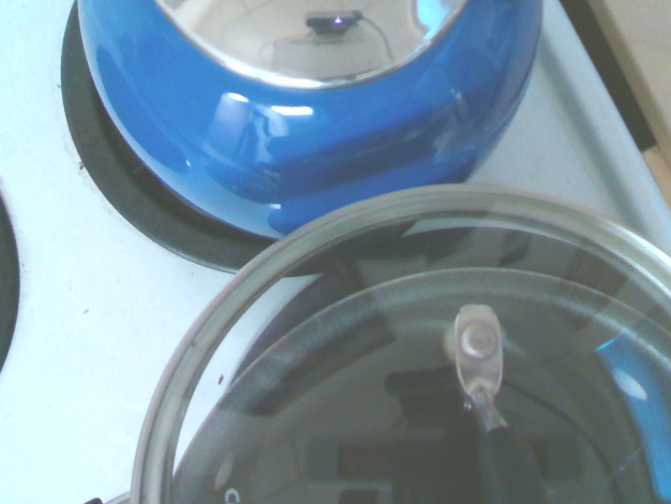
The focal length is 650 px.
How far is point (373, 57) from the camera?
0.181 meters

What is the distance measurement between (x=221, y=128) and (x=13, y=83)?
6.03 inches

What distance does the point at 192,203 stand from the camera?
0.738 feet

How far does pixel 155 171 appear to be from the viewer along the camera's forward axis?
0.219 m

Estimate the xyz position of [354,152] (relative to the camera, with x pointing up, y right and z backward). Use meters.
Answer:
(0.030, 0.006, -0.196)

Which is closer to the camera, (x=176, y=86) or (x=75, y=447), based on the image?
(x=176, y=86)

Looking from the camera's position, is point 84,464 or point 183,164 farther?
point 84,464

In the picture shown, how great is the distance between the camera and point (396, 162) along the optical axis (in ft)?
0.662

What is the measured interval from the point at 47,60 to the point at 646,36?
0.276 meters

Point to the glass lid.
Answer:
[421, 351]

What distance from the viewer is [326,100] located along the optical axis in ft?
0.596

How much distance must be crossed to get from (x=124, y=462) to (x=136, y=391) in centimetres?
3.0

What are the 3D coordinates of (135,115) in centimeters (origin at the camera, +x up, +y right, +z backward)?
(4.3, -6.2, -20.3)

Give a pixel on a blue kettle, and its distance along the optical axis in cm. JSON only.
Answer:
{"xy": [314, 135], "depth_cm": 18.9}

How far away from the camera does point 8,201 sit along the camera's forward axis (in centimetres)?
28.6

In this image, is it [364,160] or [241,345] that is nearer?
[364,160]

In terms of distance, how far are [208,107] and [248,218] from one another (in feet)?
0.149

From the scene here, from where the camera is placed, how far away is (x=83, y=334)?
0.284 metres

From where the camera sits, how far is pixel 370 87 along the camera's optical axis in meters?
0.182
